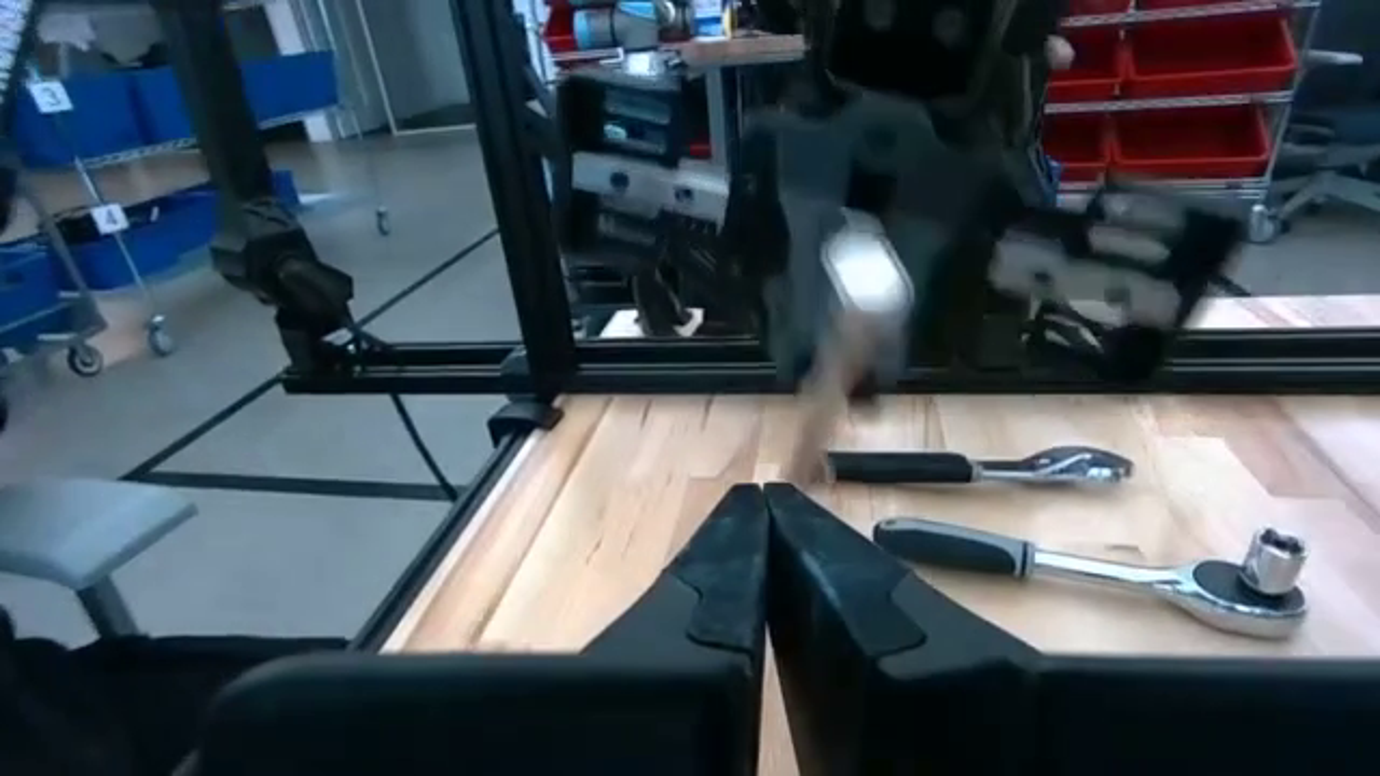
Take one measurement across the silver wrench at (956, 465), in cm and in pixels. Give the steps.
Physical size ≈ 18.5 cm
Opposite edges: (831, 465), (1133, 465)
Size in pixels = 1133 - 831 = 302 px
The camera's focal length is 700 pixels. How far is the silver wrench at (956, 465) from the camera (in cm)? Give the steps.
Depth = focal length · physical size / size in pixels = 700 · 18.5 / 302 = 42.9 cm
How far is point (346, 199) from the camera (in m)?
4.434
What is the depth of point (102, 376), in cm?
290.3
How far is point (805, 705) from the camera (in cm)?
7.8
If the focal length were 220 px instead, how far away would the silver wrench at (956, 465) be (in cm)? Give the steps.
Depth = focal length · physical size / size in pixels = 220 · 18.5 / 302 = 13.5 cm
